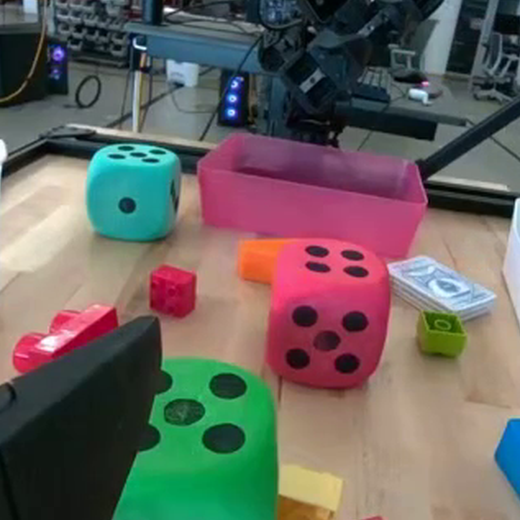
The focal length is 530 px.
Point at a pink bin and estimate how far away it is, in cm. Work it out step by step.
Location: (287, 189)
Edge pixels: (199, 173), (423, 212)
Apparent size = √((423 − 199)² + (212 − 173)²) = 227 px
Actual size ≈ 23.6 cm
Depth = focal length × actual size ÷ apparent size = 530 × 23.6 ÷ 227 = 55.1 cm
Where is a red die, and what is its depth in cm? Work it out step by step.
Location: (332, 292)
Edge pixels: (322, 387), (336, 241)
Apparent size = √((336 − 322)² + (387 − 241)²) = 147 px
Actual size ≈ 10.3 cm
Depth = focal length × actual size ÷ apparent size = 530 × 10.3 ÷ 147 = 37.1 cm
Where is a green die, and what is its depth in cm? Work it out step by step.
Location: (440, 328)
Edge pixels: (416, 330), (467, 337)
Apparent size = √((467 − 416)² + (337 − 330)²) = 51 px
Actual size ≈ 3.9 cm
Depth = focal length × actual size ÷ apparent size = 530 × 3.9 ÷ 51 = 40.5 cm
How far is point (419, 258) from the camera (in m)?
0.547
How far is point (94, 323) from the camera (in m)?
0.347
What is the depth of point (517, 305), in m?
0.502
